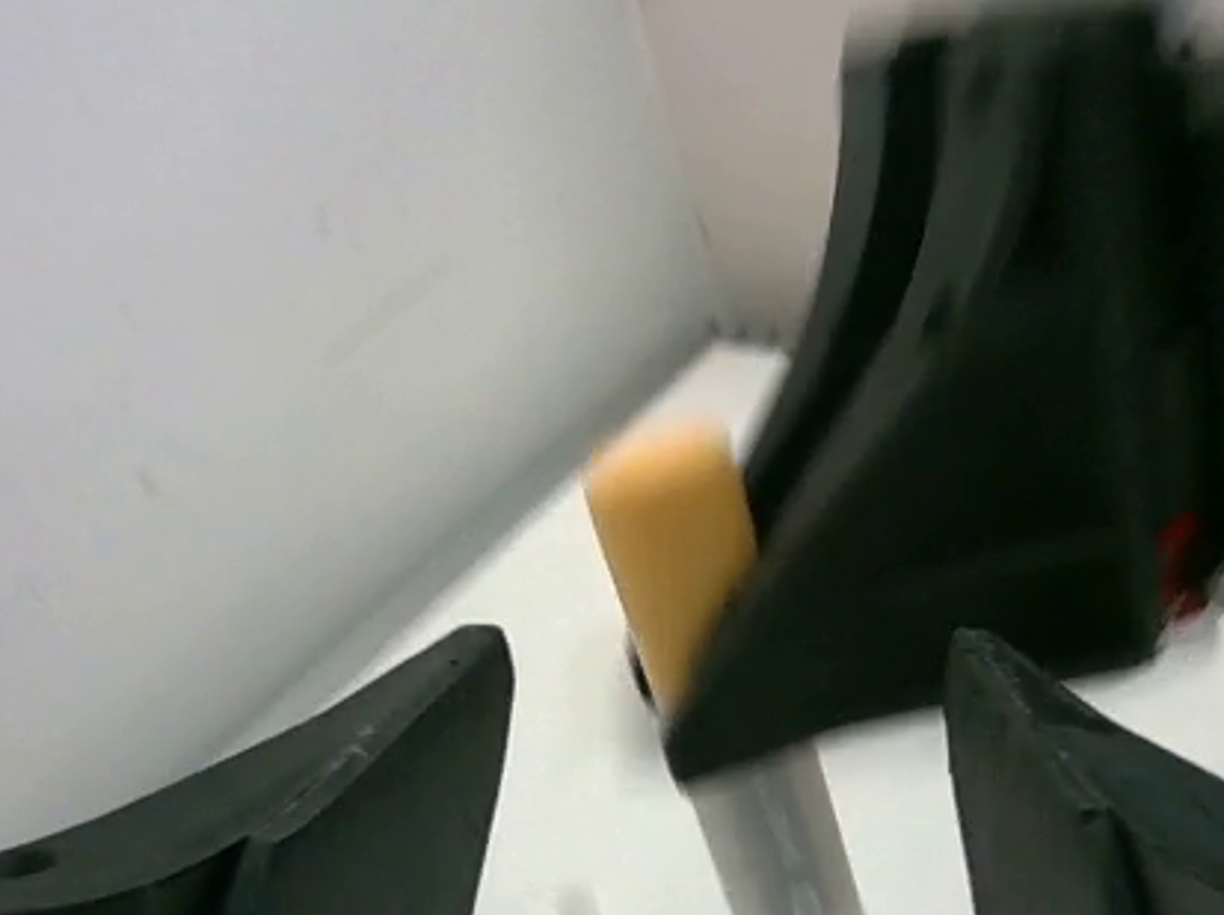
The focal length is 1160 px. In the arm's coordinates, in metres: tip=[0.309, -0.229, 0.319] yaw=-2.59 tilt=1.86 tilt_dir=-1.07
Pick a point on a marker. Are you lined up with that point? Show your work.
Marker: at (674, 558)
Where the gripper would land if it went straight down: below the picture
Offset right in the picture ≈ -0.012 m
Offset up in the picture ≈ 0.038 m
Picture right, in the arm's axes = (cos(yaw), sin(yaw)) = (cos(-2.59), sin(-2.59)) = (-0.852, -0.524)
Picture up, in the arm's axes = (-sin(yaw), cos(yaw)) = (0.524, -0.852)
Move = offset right * picture right + offset up * picture up = -0.012 * (-0.852, -0.524) + 0.038 * (0.524, -0.852) = (0.030, -0.026) m
Goal = tip + move = (0.309, -0.229) + (0.030, -0.026) = (0.339, -0.255) m
Length of the move = sqrt(0.030^2 + (-0.026)^2) = 0.040 m
Lined up (within 0.02 m)? 0.040 >= 0.02, so no
